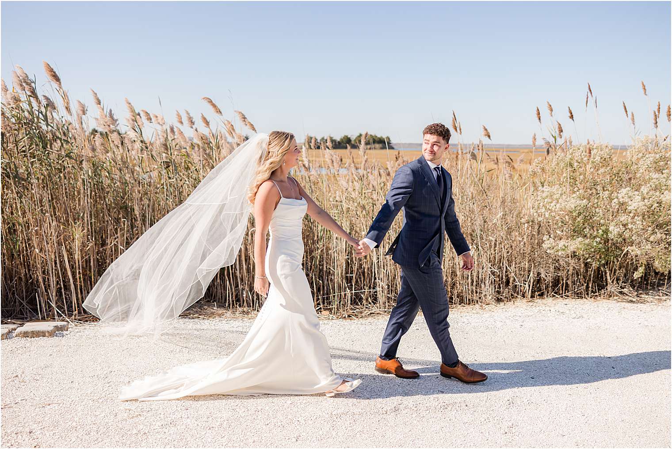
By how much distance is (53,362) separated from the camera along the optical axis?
3.88 m

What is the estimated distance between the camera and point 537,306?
548 cm

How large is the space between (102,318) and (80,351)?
0.40 metres

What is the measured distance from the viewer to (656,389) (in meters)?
3.49

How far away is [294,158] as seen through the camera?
3.30 meters

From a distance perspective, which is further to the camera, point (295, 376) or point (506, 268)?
point (506, 268)

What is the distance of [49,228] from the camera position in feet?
16.3

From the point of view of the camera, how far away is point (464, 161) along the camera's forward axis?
6.13 m

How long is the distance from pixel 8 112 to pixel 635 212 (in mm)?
6145

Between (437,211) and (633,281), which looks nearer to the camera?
(437,211)

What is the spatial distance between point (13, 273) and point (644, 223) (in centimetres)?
615

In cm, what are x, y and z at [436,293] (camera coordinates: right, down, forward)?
(64, 44, 347)

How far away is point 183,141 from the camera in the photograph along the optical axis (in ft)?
18.2

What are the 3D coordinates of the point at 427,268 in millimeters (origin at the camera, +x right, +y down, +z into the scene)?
(579, 280, 3455)

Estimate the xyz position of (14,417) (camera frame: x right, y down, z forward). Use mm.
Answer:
(-1769, 1062, 2996)

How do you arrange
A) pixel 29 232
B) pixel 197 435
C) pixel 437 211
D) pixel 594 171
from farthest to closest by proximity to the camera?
pixel 594 171, pixel 29 232, pixel 437 211, pixel 197 435

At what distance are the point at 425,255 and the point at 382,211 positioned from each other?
39 cm

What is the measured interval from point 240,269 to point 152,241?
1682mm

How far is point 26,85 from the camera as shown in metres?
5.06

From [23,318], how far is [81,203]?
3.85 ft

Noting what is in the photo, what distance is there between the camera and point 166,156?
5605mm

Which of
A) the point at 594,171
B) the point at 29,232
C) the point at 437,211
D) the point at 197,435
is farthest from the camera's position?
the point at 594,171

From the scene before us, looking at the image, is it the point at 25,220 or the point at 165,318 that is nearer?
the point at 165,318
